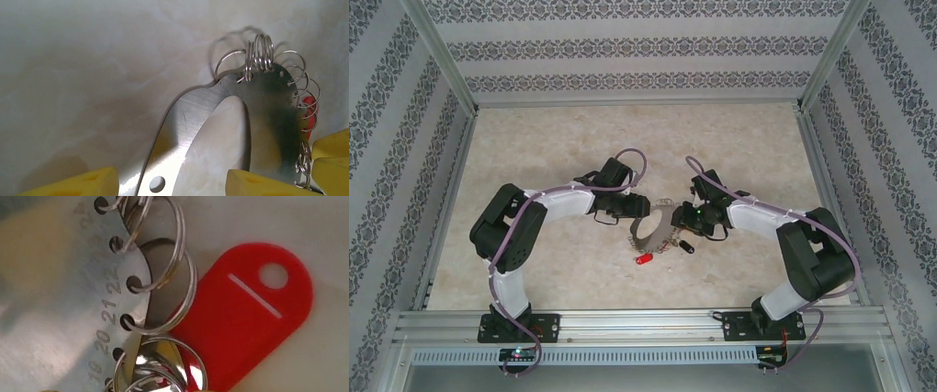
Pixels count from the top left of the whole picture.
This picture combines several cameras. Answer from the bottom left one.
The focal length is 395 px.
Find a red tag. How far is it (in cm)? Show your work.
Position in the image: (245, 307)
Endpoints: (195, 349), (297, 258)
Span in pixels = sqrt((297 - 195)**2 + (349 - 258)**2) = 137 px
True span ~ 3.2 cm
Depth = focal length * true span / span in pixels = 395 * 3.2 / 137 = 9.2 cm
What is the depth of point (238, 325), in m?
0.09
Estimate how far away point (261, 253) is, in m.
0.08
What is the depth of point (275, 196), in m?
0.08
